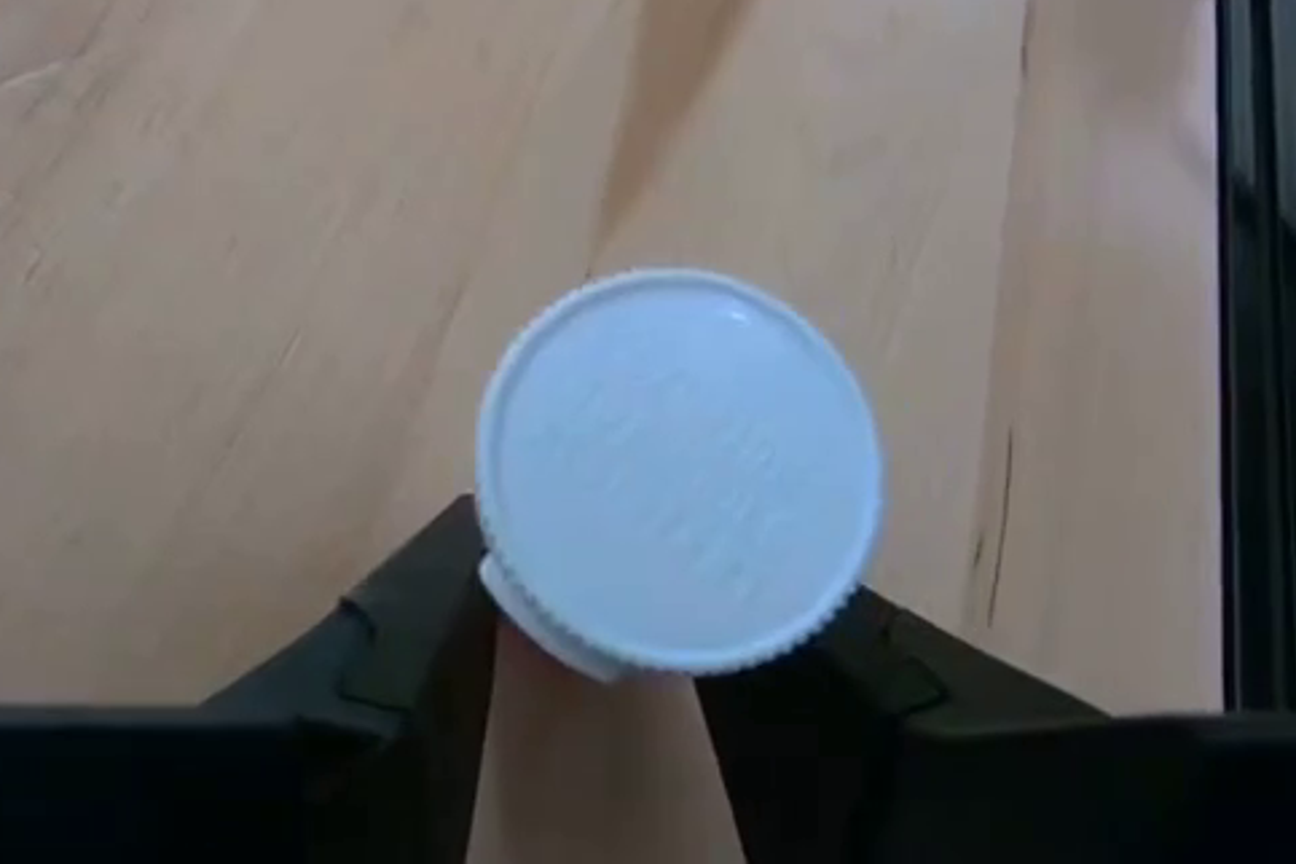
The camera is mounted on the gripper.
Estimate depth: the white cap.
In camera coordinates, the white cap has a depth of 6.4 centimetres.

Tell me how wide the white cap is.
The real-world width of the white cap is close to 3.0 centimetres.

